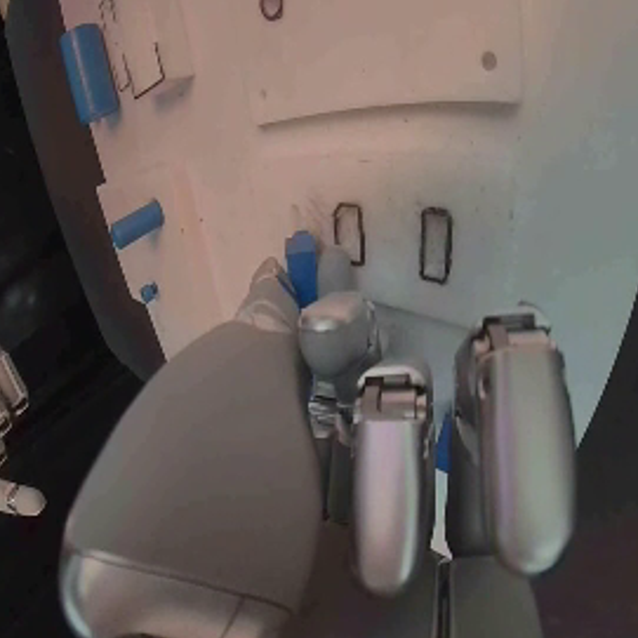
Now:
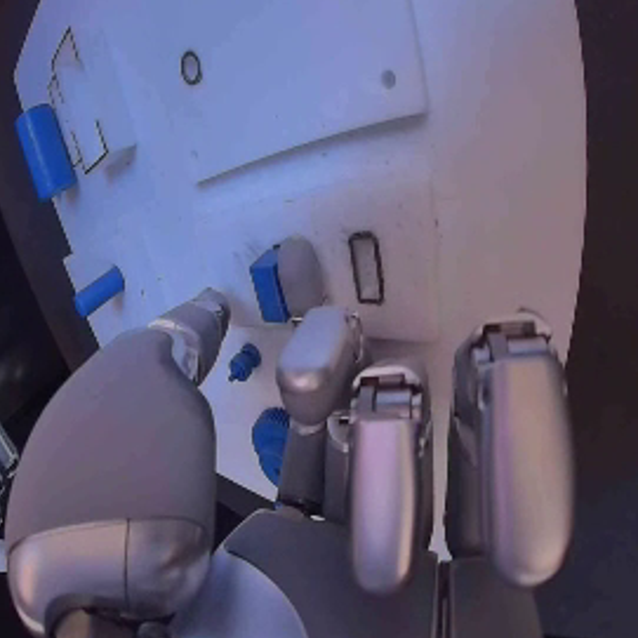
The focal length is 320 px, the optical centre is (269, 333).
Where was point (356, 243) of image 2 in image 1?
[428, 218]
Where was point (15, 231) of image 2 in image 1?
[44, 156]
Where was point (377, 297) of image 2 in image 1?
[441, 277]
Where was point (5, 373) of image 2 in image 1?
[19, 298]
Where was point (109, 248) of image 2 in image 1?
[150, 181]
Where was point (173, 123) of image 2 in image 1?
[241, 58]
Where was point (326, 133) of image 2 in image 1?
[415, 99]
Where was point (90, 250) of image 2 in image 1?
[128, 181]
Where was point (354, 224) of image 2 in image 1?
[429, 198]
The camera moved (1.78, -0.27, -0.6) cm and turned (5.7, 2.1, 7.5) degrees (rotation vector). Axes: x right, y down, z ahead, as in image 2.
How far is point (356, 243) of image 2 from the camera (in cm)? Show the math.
Same point in image 1: (428, 218)
Lens distortion: too large to triangulate
Depth ≈ 12.0 cm
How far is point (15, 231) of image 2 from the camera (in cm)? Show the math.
Same point in image 1: (44, 156)
Lens distortion: too large to triangulate
Depth ≈ 39.5 cm
